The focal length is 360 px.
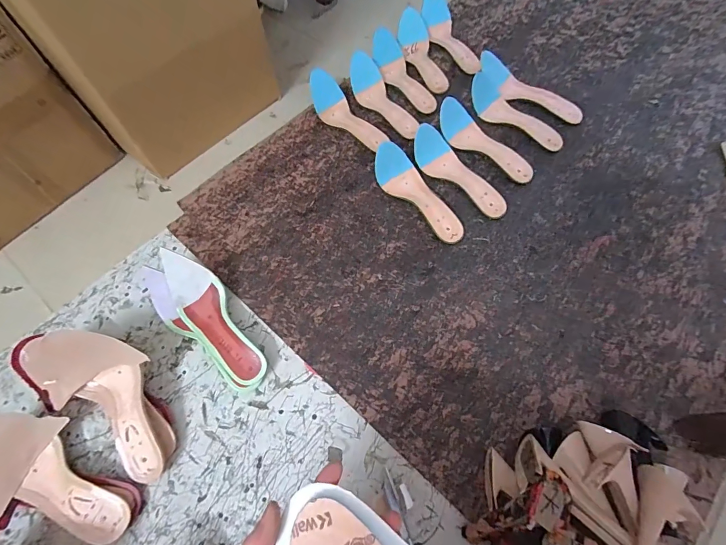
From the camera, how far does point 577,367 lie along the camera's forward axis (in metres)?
0.540

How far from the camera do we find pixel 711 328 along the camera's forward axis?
0.558m

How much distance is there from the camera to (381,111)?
2.580 feet

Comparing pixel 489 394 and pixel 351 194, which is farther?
pixel 351 194

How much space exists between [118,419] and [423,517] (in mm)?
421

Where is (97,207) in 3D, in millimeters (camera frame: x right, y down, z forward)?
(-510, -124, 696)

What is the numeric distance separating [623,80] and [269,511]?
105.6cm

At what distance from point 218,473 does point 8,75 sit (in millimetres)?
661

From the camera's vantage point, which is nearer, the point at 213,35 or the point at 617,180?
the point at 213,35

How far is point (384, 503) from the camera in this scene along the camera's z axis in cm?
46.9

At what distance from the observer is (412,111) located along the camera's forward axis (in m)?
0.783

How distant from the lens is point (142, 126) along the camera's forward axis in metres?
0.626

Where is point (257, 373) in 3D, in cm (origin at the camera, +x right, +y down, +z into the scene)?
(-15.3, 14.7, 52.6)

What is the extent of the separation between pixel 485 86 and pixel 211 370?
0.752 metres

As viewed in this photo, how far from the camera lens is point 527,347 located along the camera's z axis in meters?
0.554

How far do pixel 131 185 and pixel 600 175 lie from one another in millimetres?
914

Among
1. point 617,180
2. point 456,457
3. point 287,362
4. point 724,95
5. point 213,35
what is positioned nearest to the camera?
point 456,457

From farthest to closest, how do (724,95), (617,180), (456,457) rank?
(724,95)
(617,180)
(456,457)

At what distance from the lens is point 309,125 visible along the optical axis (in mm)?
774

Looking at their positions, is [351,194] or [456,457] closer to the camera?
[456,457]

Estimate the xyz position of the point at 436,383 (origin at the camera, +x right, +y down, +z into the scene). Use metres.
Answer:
(0.109, 0.163, 0.534)

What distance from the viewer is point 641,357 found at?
545 millimetres

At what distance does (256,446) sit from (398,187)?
1.584ft
